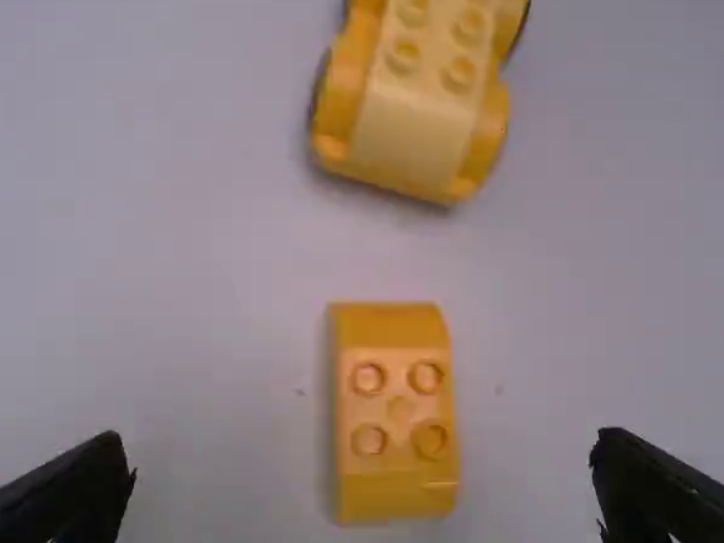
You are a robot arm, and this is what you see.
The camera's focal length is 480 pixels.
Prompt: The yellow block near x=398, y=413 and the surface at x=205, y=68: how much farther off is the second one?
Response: It's 3.9 centimeters farther away.

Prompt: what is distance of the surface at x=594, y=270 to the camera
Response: I'd estimate 17.2 centimeters.

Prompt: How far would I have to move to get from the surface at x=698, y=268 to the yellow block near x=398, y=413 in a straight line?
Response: Around 13.5 centimeters.

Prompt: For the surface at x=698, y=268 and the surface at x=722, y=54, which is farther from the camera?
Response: I think the surface at x=722, y=54.

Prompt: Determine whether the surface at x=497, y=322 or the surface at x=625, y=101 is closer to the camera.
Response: That's the surface at x=497, y=322.

